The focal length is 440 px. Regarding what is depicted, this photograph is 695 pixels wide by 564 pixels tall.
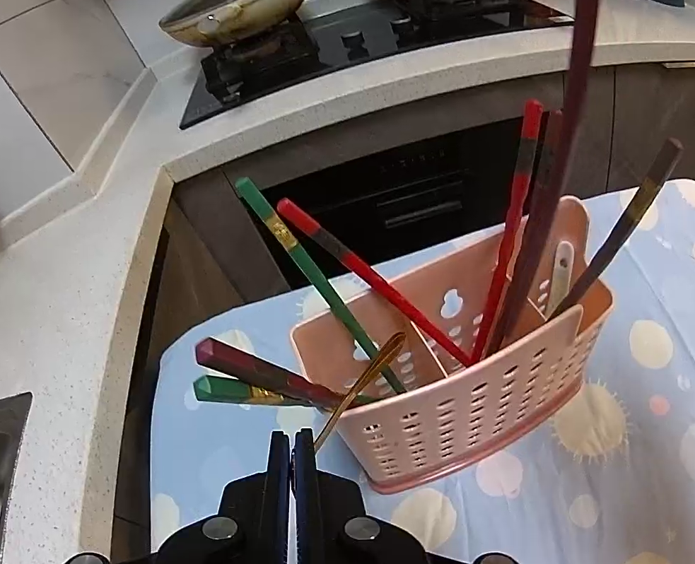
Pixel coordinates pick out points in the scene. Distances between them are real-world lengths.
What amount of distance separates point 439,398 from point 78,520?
0.952 ft

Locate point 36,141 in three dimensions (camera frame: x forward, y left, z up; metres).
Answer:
(0.535, 0.478, 0.240)

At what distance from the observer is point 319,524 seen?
76 mm

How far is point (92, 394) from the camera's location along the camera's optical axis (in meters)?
0.341

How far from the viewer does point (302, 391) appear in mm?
156

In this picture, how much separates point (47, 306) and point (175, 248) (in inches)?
8.36

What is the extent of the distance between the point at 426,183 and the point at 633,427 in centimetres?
56.1

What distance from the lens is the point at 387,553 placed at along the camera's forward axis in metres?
0.067

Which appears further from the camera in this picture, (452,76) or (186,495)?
(452,76)

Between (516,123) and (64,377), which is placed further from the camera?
(516,123)

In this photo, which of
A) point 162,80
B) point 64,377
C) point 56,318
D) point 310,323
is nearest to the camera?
point 310,323

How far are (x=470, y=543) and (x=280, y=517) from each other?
0.231m

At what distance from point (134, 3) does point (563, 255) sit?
114.5 cm

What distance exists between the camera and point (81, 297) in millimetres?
446

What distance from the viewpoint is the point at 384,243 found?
2.731 feet

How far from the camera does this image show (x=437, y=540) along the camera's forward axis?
25.4cm

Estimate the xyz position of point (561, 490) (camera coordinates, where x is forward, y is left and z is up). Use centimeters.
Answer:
(25.4, -15.6, -14.0)

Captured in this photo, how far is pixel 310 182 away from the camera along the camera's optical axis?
2.321ft

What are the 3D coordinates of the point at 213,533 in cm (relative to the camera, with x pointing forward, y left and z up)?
(6.9, 2.4, -4.7)

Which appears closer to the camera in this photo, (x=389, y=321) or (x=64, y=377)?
(x=389, y=321)

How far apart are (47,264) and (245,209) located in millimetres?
341

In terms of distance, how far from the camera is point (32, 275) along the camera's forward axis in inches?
20.90

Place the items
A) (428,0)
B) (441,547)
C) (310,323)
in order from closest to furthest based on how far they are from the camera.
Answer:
(310,323)
(441,547)
(428,0)
